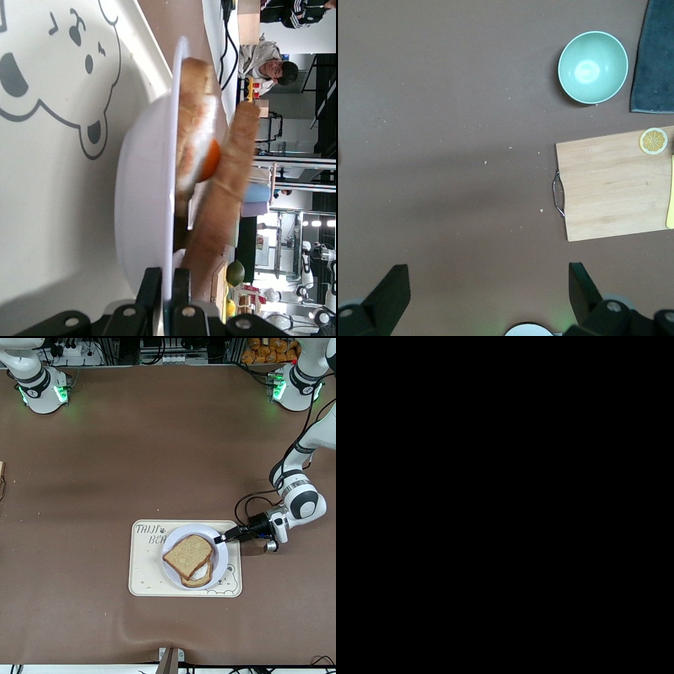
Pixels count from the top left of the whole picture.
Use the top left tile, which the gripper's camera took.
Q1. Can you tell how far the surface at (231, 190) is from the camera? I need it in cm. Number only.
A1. 17.1

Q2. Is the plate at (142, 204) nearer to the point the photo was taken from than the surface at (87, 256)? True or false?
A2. true

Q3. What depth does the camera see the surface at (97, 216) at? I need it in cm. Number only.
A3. 21.0

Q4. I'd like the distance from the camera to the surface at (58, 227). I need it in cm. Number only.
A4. 17.0

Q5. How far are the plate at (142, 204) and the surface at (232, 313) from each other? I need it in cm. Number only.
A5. 123.4

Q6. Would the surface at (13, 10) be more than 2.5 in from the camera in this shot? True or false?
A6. true

